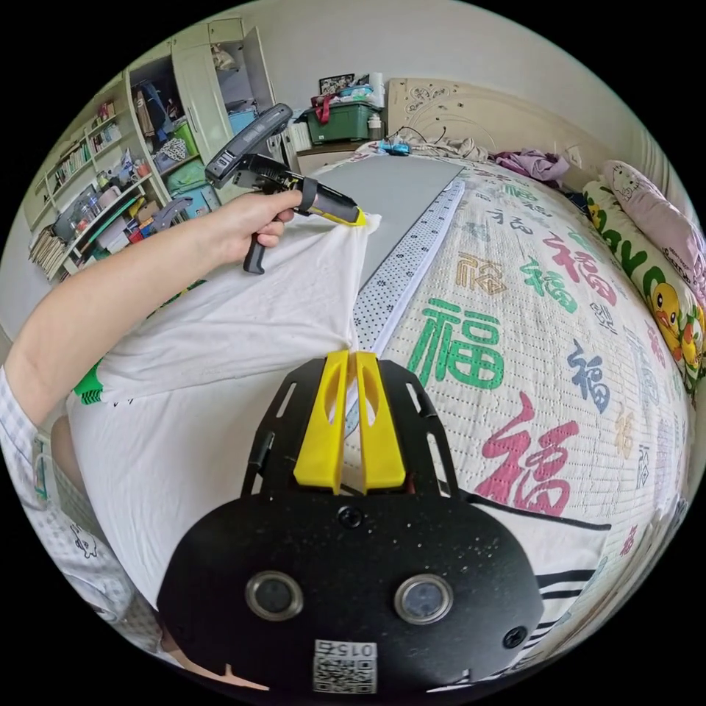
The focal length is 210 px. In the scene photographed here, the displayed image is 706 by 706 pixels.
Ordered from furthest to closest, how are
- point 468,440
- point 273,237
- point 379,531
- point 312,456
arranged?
1. point 273,237
2. point 468,440
3. point 312,456
4. point 379,531

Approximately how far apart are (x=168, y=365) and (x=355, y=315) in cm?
26.2

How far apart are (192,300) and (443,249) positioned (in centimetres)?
42.7

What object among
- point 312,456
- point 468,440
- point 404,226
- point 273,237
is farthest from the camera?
point 404,226

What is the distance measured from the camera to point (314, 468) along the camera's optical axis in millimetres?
61

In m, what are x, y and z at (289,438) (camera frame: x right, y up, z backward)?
(-0.024, -0.029, -0.070)

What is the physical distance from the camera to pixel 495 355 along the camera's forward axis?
193 millimetres

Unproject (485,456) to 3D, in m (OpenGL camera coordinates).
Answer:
(0.117, -0.086, -0.149)

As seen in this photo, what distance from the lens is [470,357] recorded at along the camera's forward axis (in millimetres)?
198

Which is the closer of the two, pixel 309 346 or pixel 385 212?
pixel 309 346

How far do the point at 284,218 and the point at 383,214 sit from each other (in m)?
0.230

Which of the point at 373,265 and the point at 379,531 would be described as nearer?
the point at 379,531

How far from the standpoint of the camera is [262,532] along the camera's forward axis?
0.127 feet

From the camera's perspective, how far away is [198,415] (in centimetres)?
17.8

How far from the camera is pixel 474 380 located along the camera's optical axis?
0.185 metres

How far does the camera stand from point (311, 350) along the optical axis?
19.8 cm

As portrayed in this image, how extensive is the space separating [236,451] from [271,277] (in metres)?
0.227

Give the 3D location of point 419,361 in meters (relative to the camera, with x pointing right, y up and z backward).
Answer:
(0.067, -0.003, -0.204)

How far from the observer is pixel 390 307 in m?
0.234

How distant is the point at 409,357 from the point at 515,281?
0.725ft

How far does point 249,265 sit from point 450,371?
276mm

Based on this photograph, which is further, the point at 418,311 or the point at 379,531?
the point at 418,311

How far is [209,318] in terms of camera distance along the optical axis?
0.812 feet
